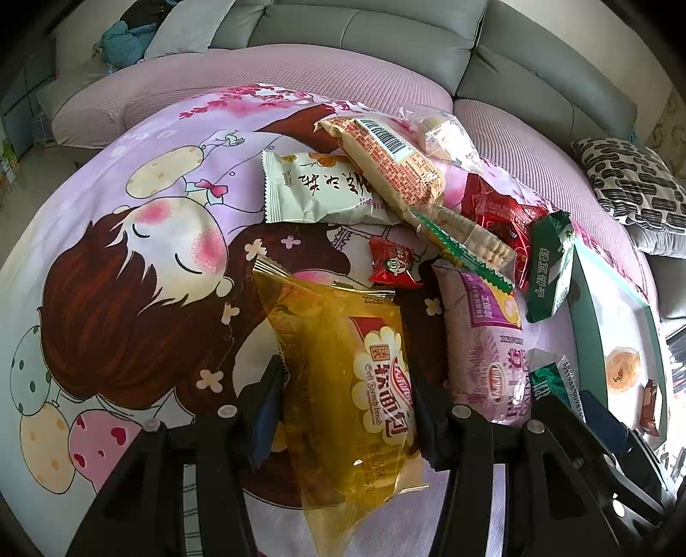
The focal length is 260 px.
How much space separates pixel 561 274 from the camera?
137 mm

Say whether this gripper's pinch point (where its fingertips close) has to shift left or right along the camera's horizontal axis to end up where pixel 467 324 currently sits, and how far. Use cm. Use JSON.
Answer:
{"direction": "right", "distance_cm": 6.2}

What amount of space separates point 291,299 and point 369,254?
3.28 inches

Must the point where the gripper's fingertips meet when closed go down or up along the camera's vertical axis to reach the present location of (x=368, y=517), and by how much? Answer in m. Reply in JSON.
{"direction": "down", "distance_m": 0.067}

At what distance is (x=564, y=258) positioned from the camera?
13.2 centimetres

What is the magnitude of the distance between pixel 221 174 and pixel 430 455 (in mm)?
197

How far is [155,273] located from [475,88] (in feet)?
3.17

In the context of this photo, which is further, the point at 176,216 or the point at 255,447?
the point at 176,216

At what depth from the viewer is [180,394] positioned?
0.10 metres

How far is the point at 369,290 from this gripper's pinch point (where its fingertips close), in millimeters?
44

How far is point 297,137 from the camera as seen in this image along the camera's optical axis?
19.3 centimetres

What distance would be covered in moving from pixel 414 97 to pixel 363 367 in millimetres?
531

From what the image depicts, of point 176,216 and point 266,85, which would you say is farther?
point 266,85

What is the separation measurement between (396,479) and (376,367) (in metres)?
0.04

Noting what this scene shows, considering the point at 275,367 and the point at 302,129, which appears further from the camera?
the point at 302,129

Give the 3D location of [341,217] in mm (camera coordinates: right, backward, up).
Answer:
(0, -161, 48)

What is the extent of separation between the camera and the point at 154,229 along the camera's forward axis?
0.433ft

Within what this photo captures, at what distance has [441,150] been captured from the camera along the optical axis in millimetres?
218

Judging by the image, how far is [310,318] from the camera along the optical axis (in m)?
0.09

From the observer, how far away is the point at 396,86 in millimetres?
404

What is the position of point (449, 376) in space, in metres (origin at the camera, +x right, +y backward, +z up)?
(0.053, -0.118, -0.040)

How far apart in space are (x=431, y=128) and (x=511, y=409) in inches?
9.40

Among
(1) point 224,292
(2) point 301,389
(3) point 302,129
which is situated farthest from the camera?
(3) point 302,129

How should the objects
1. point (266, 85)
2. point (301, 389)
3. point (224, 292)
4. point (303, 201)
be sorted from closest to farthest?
1. point (301, 389)
2. point (224, 292)
3. point (303, 201)
4. point (266, 85)

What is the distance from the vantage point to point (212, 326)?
121mm

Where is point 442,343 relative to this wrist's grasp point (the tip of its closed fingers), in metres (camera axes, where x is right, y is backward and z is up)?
(0.056, -0.008, 0.007)

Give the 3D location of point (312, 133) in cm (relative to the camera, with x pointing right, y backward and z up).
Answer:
(-2.6, -20.4, 14.5)
